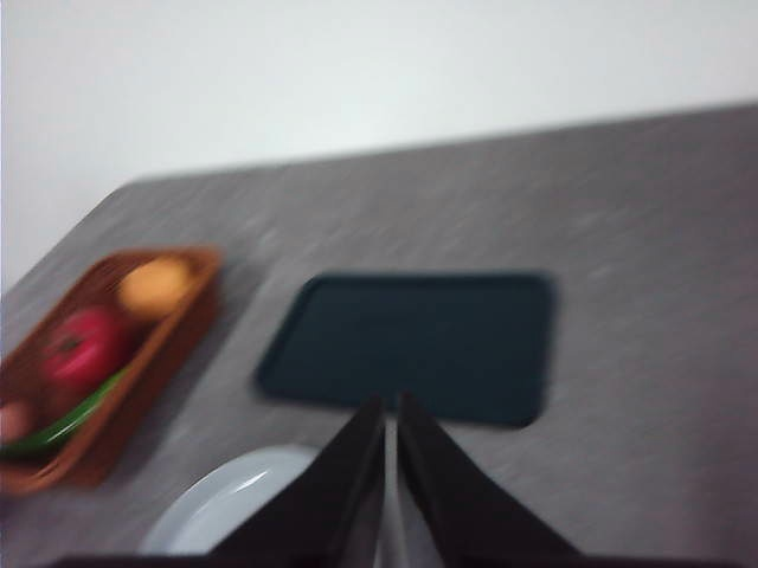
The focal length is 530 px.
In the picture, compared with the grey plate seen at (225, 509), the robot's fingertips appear higher.
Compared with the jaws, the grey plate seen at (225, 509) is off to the left.
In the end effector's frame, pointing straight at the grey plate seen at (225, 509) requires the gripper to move down.
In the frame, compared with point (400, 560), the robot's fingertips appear higher.
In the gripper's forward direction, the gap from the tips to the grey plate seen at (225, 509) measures 21.6 centimeters.
